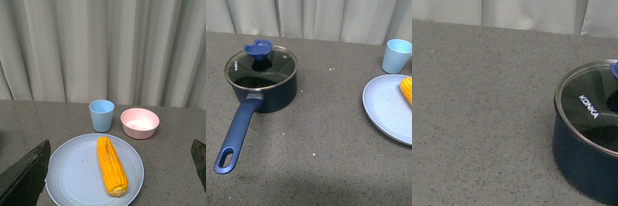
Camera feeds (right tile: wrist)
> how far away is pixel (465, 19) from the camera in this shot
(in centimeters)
Roughly 72 cm.
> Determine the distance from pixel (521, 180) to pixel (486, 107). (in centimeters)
Roughly 14 cm.
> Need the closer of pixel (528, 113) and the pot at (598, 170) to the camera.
The pot at (598, 170).
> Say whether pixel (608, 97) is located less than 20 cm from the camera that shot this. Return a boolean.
False
